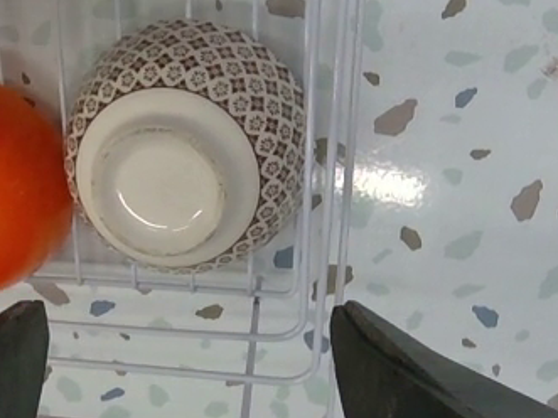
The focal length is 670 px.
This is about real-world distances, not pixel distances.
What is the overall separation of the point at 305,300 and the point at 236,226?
0.361 feet

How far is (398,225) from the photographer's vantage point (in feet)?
1.116

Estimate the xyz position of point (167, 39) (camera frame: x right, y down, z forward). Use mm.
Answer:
(-46, -69, 269)

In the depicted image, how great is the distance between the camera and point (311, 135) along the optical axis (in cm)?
29.8

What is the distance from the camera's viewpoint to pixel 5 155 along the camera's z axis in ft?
0.886

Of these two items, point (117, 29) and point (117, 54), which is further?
point (117, 29)

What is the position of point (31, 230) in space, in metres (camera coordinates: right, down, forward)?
(-0.111, 0.009, 0.286)

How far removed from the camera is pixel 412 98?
1.047 feet

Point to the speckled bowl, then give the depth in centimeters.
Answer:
(187, 149), 24.8 centimeters

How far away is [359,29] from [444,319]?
0.154 metres

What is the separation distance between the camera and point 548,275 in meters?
0.345

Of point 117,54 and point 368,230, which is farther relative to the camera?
point 368,230

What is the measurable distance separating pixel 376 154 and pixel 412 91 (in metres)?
0.033

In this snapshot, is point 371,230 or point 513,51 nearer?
point 513,51

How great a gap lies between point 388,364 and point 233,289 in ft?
0.825

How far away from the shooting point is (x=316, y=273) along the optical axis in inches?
13.84

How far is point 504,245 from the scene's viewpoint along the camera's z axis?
1.119 feet

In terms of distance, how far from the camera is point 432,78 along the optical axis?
316mm
